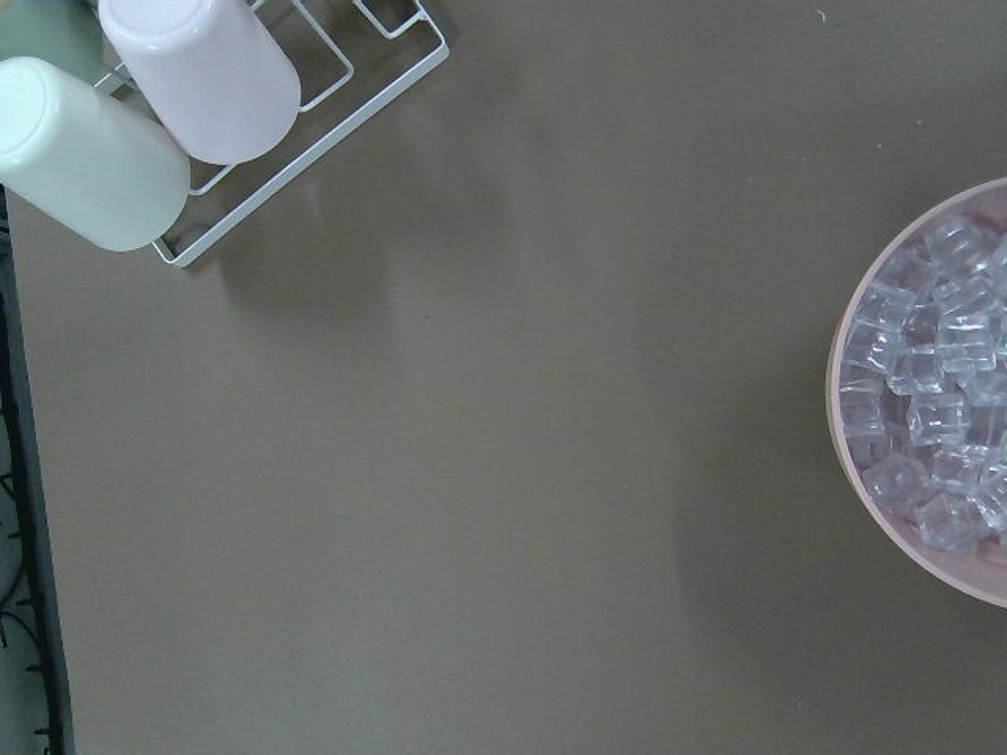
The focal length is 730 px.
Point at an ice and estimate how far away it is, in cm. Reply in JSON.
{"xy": [963, 337], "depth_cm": 36.1}
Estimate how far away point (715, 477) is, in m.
0.437
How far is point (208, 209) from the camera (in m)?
0.483
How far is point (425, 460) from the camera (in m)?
0.461
